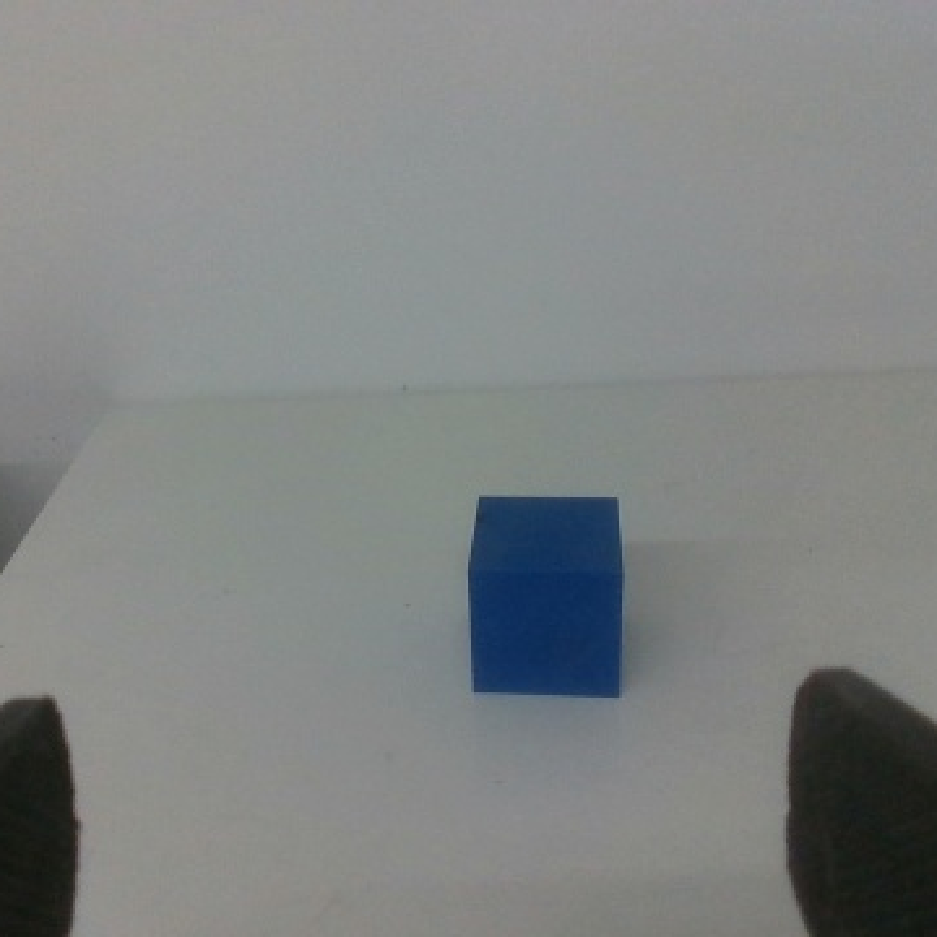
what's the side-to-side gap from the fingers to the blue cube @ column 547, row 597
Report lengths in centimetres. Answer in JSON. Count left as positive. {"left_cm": -4.4}
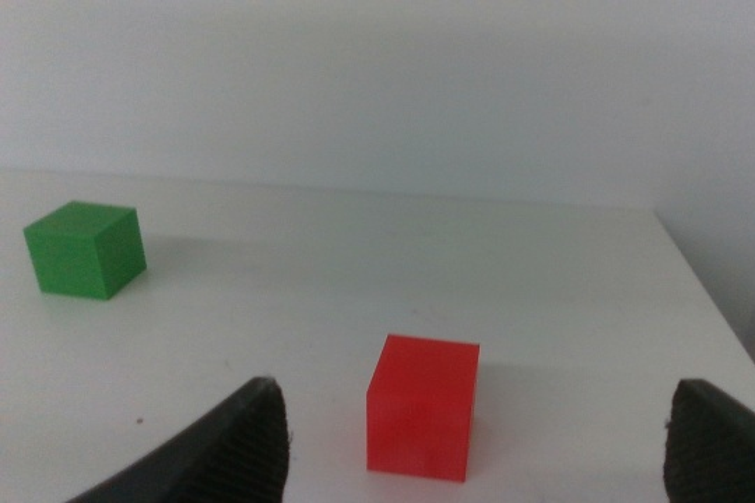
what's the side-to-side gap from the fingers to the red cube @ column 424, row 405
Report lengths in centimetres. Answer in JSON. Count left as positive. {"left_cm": 1.8}
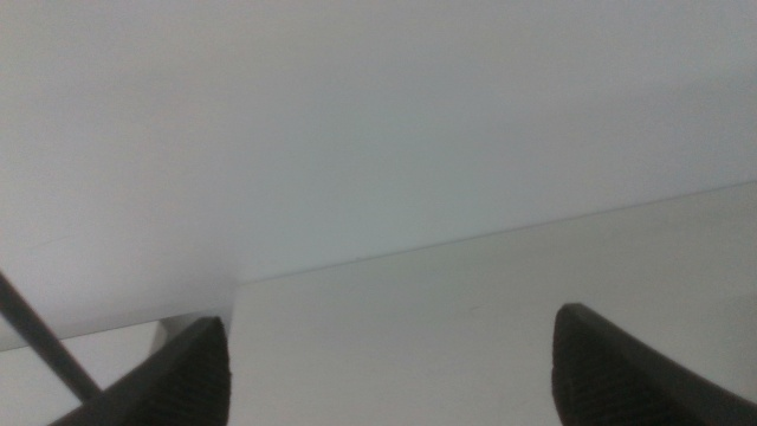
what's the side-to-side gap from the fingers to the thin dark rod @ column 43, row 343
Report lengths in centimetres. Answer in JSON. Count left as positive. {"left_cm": 26.3}
